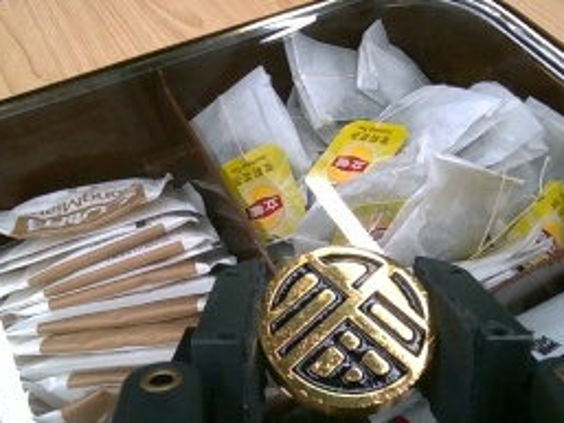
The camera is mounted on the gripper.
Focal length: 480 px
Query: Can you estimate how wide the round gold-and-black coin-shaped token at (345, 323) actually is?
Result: 2.8 cm
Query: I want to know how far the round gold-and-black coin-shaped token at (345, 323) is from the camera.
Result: 7.8 cm
